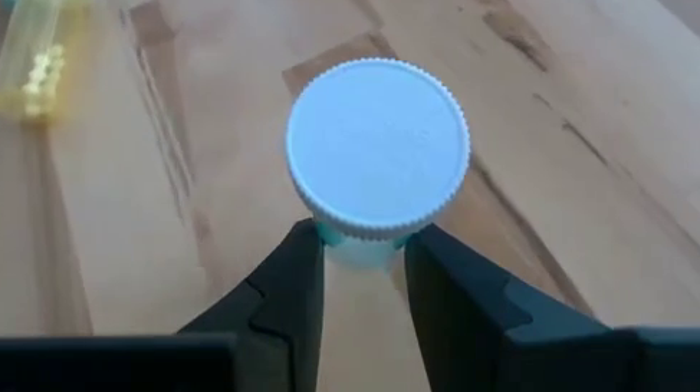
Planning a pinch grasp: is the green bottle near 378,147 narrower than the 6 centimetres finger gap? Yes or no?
yes
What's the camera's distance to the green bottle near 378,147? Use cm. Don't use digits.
seven centimetres
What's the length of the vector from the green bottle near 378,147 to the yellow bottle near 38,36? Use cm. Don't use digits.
seventeen centimetres
